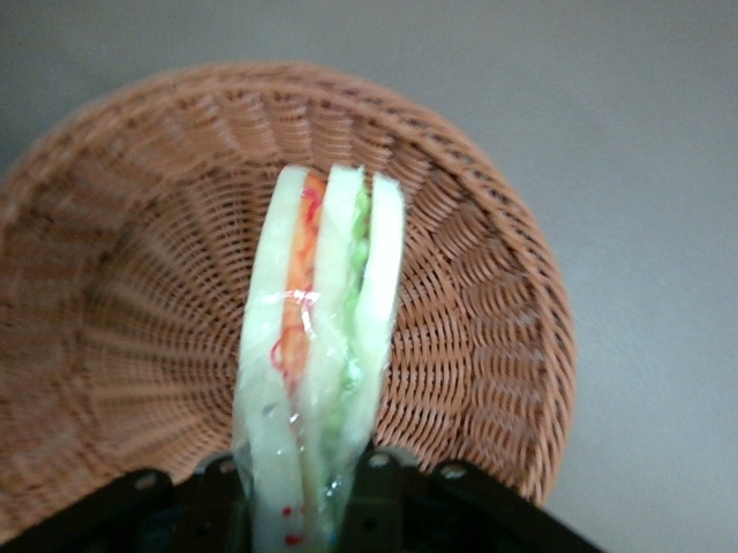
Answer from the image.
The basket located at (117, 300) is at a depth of 10 inches.
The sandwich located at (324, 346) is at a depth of 5 inches.
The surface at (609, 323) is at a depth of 11 inches.
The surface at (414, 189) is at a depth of 9 inches.
